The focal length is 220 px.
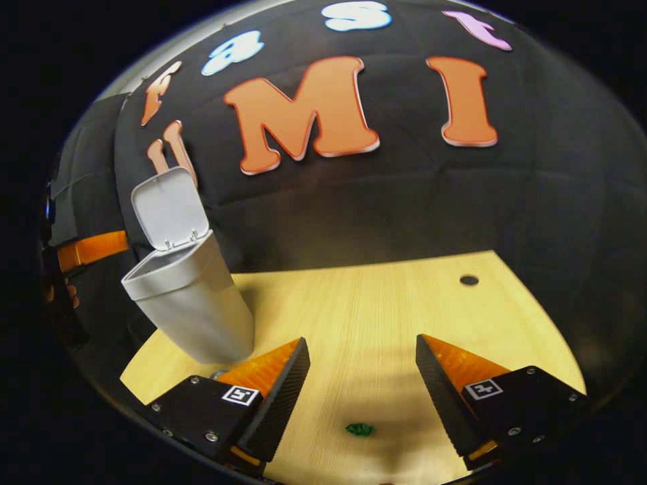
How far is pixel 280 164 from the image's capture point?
0.494 m

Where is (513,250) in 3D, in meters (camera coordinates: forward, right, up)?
(0.480, 0.585, -0.026)

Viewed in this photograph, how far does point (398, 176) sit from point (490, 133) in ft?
0.911

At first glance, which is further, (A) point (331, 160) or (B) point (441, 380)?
(A) point (331, 160)

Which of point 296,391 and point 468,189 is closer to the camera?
point 296,391

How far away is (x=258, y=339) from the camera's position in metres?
0.436

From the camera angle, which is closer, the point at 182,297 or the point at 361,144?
the point at 182,297

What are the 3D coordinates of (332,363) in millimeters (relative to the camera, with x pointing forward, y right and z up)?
(339, 9, -250)

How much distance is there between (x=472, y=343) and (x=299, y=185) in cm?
55.2

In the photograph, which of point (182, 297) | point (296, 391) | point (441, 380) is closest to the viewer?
point (441, 380)

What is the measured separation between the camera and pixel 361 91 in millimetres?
364

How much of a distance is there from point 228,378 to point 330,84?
56.0 cm

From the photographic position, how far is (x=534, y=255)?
459mm

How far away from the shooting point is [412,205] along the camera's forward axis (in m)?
0.501

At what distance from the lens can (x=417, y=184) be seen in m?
0.471

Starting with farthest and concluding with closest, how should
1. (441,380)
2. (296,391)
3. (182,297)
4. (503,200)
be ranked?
1. (503,200)
2. (182,297)
3. (296,391)
4. (441,380)

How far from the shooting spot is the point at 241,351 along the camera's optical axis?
373 mm

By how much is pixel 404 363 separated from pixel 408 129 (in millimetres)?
539

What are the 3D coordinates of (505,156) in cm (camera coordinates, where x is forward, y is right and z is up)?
(35.4, 43.7, 25.3)

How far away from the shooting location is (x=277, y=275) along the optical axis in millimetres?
702

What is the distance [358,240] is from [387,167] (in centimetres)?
23.2

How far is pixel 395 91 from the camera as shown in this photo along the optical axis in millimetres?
347

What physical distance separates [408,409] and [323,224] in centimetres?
50.8
